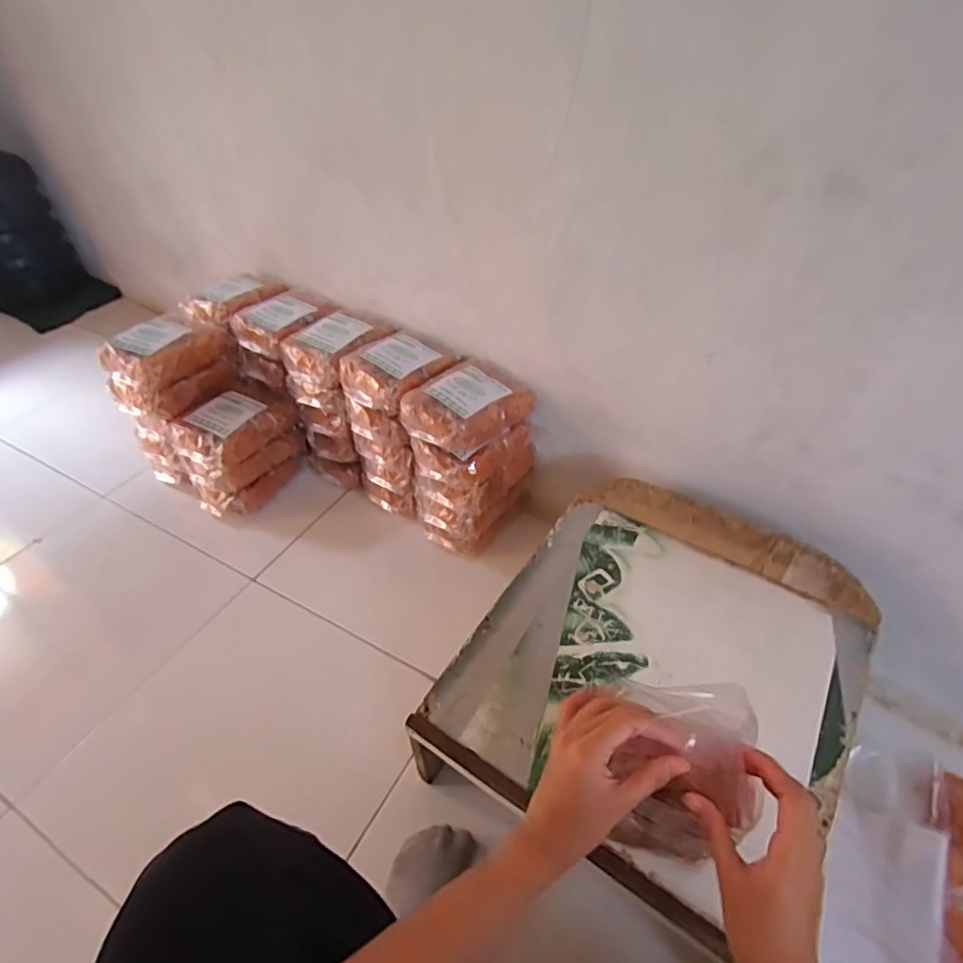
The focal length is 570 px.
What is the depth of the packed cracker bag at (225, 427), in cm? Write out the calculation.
Opposite edges: (182, 455), (280, 397)
Real size: about 20.6 cm
Apparent size = sqrt((280 - 182)^2 + (455 - 397)^2) = 114 px
Distance = focal length * real size / apparent size = 570 * 20.6 / 114 = 103.0 cm
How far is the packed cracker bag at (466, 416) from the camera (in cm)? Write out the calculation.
Opposite edges: (411, 437), (509, 374)
Real size: about 17.9 cm
Apparent size = sqrt((509 - 411)^2 + (437 - 374)^2) = 117 px
Distance = focal length * real size / apparent size = 570 * 17.9 / 117 = 87.2 cm
